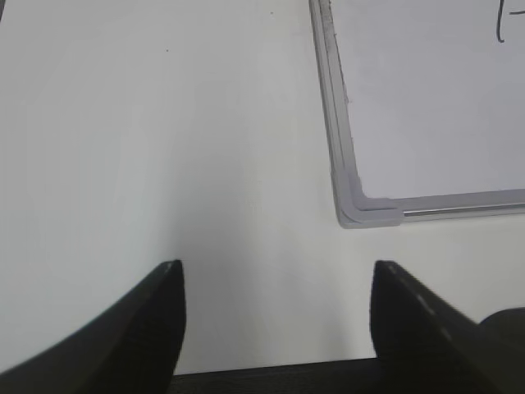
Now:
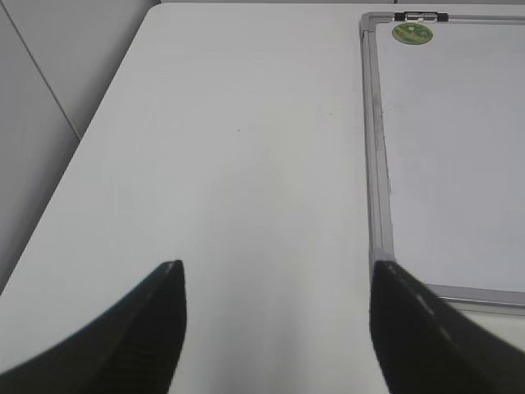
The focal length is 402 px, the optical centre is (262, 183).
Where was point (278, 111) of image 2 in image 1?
[210, 19]
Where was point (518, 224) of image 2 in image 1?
[485, 115]
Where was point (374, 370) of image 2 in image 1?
[347, 297]
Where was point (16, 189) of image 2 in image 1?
out of view
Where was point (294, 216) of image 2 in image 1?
[246, 146]
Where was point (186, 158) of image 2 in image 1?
[112, 97]
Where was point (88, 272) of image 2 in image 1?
[28, 249]
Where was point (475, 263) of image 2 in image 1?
[442, 167]
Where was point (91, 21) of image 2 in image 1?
out of view
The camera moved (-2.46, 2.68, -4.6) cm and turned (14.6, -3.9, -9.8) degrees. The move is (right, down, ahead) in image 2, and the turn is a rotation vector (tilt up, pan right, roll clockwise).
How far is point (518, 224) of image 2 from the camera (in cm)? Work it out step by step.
Match in image 1: (485, 115)
Lens distortion: small
Corrected for the turn = (485, 115) rotated by (-14.6, 3.9, 9.8) degrees = (522, 260)
Disparity in y = 260 − 224 = 36 px
Pixels from centre = 260 − 183 = 77 px
Depth = (focal length × move down − pixels from centre × move ahead) / disparity = (402 × 2.68 − 77 × (-4.6)) / 36 = (1077.36 − (-354.2)) / 36 = 1431.56 / 36 = 39.8 cm
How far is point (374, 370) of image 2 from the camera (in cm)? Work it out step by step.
Match in image 1: (347, 297)
Lens distortion: small
Corrected for the turn = (347, 297) rotated by (-14.6, 3.9, 9.8) degrees = (355, 440)
Disparity in y = 440 − 370 = 70 px
Pixels from centre = 440 − 183 = 257 px
Depth = (focal length × move down − pixels from centre × move ahead) / disparity = (402 × 2.68 − 257 × (-4.6)) / 70 = (1077.36 − (-1182.2)) / 70 = 2259.56 / 70 = 32.3 cm
